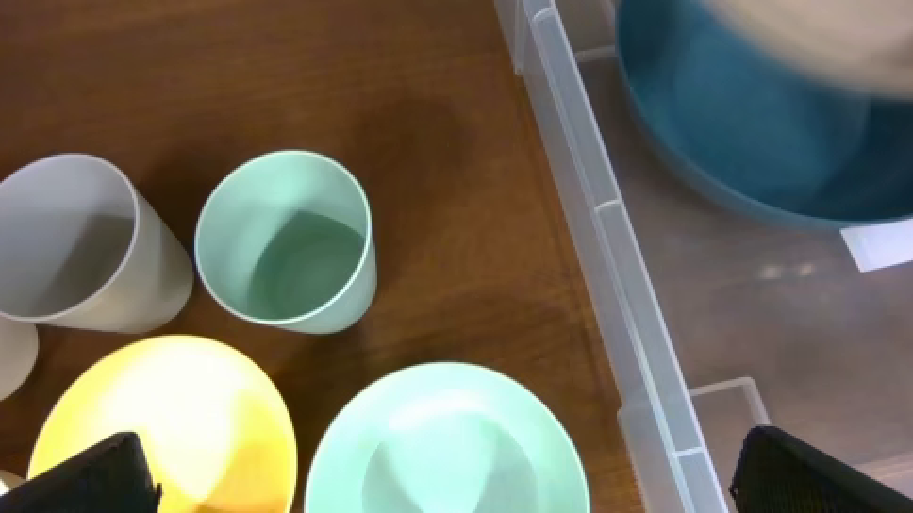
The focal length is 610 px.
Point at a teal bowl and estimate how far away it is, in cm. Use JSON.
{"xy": [446, 481], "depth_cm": 30.2}
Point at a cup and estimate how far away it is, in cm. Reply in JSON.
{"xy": [287, 266], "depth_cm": 33.9}
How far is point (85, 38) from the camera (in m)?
0.402
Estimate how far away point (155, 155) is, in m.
0.371
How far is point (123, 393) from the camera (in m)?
0.294
